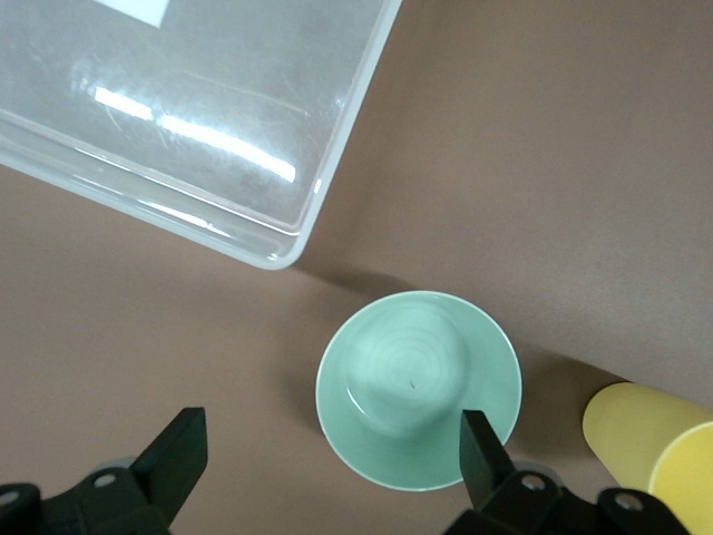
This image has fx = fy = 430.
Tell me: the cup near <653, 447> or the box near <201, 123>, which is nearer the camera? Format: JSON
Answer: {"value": "cup"}
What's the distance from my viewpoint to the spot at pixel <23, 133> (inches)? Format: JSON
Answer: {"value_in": 10.5}
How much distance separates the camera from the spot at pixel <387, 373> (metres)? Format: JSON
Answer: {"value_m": 0.293}
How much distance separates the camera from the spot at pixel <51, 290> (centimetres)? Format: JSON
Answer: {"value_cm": 28.1}
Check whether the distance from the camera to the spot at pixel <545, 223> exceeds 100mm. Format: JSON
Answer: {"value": true}
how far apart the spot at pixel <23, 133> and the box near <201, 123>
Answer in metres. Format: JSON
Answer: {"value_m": 0.109}
